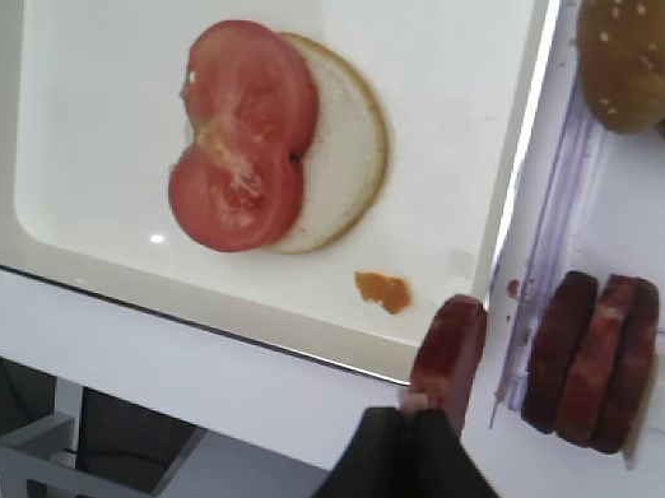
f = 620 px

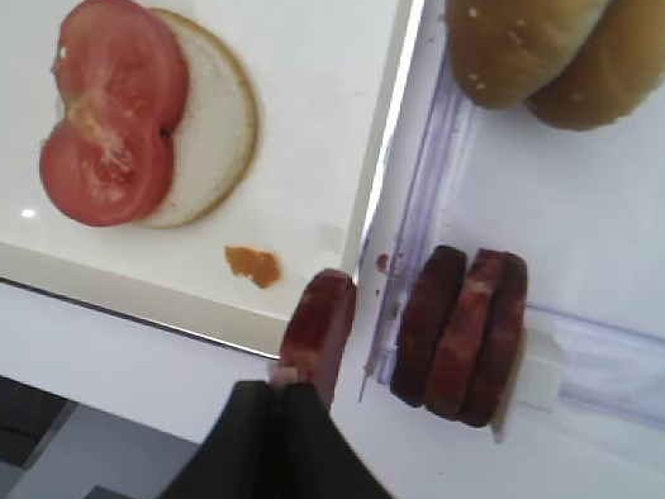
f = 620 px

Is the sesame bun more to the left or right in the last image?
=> right
